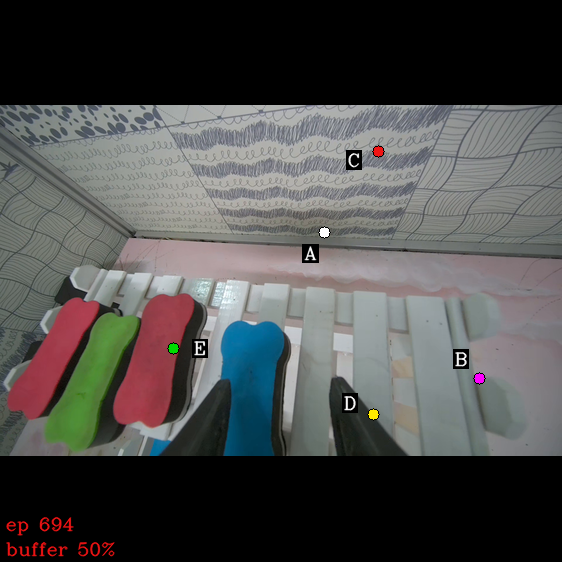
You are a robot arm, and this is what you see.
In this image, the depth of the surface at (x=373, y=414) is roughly 10.1 centimeters.
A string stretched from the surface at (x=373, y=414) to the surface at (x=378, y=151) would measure 32.9 centimeters.
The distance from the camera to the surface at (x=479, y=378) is 9.6 centimeters.
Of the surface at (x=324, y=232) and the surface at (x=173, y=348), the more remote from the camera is the surface at (x=324, y=232).
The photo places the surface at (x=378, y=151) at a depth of 29.7 centimeters.
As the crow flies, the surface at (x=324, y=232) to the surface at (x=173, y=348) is 43.2 centimeters.
